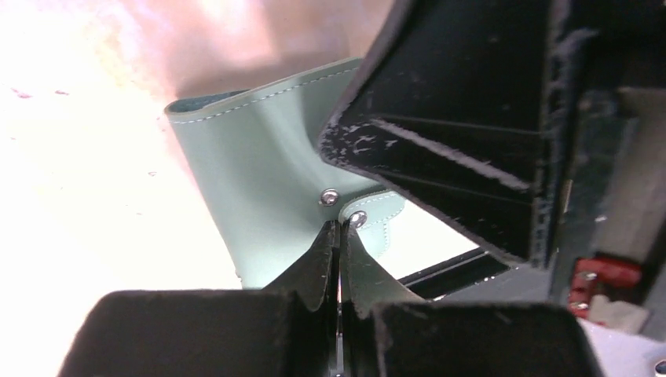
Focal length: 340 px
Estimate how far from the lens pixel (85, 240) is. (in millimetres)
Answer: 149 millimetres
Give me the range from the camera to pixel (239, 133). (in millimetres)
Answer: 115 millimetres
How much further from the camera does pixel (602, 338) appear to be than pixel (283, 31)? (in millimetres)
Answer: 253 millimetres
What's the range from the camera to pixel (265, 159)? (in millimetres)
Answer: 124 millimetres
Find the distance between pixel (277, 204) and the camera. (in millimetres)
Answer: 137 millimetres
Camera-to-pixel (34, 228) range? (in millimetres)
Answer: 140 millimetres
